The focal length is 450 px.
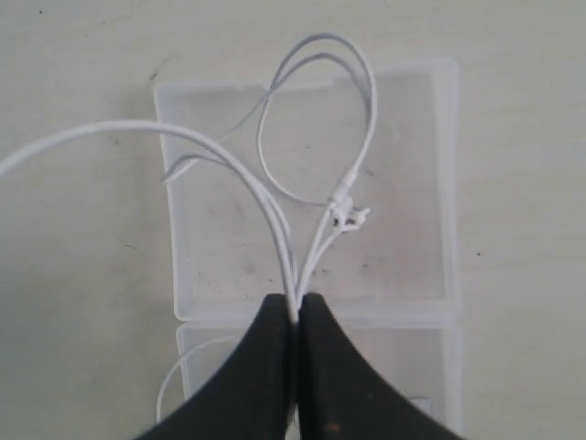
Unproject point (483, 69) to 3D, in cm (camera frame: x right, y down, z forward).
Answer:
(7.6, -5.3, 18.0)

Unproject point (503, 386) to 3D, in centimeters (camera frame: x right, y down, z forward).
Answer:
(8.8, 7.6, 19.0)

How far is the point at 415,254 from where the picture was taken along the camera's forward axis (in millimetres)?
190

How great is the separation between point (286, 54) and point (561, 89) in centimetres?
11.0

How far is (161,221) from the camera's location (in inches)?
8.11

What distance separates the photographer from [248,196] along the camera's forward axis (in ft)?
0.652

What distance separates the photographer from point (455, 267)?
7.42 inches

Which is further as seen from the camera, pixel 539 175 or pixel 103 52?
pixel 103 52

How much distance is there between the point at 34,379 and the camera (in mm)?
223

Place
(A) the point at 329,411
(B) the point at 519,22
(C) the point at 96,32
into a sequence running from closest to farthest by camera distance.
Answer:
(A) the point at 329,411
(B) the point at 519,22
(C) the point at 96,32

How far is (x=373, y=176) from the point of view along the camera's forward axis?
0.190 metres

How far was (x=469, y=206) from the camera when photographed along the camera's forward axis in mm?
186

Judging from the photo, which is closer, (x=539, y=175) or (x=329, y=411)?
(x=329, y=411)

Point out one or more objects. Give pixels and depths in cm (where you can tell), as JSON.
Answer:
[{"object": "case", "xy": [412, 137], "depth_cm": 18.6}, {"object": "cable", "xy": [275, 215]}]

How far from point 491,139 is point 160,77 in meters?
0.142

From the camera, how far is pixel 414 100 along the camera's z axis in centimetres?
18.5

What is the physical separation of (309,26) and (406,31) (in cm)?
3.9

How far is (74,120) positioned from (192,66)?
0.061m
